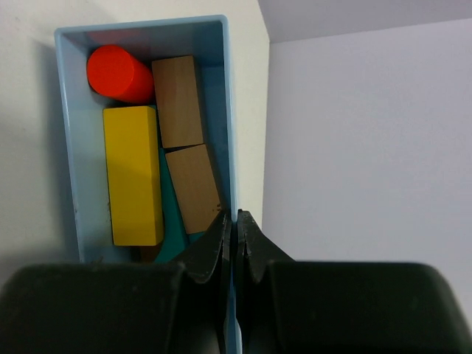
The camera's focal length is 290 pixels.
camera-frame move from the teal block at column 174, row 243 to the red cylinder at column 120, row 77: 2.0cm to the left, 8.3cm up and 2.7cm back
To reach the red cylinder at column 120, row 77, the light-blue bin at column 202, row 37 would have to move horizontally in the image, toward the left.
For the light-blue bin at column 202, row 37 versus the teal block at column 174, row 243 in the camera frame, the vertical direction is up.
